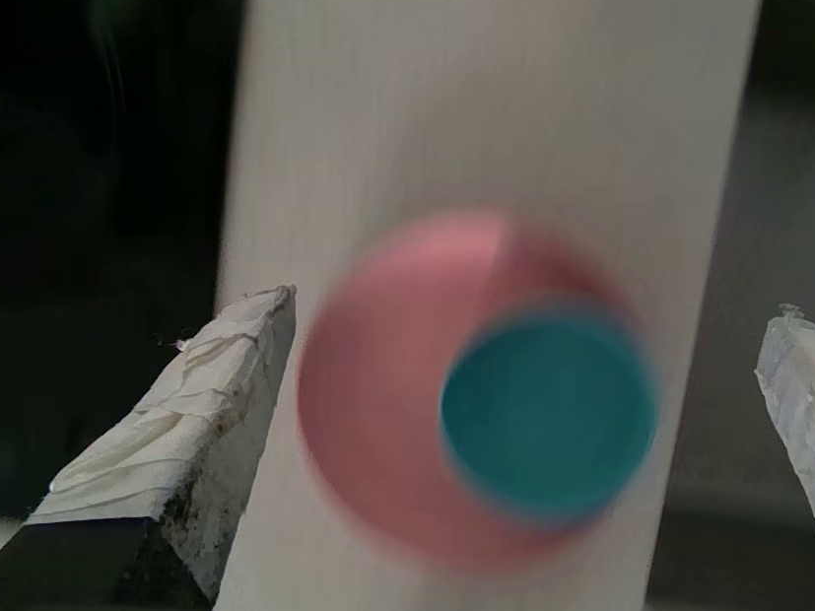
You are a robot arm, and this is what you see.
Find the distance between the teal bowl and the camera. In cm, please. Round it.
36 cm

What gripper opening do I need for the teal bowl (cm)? Round it.
12 cm

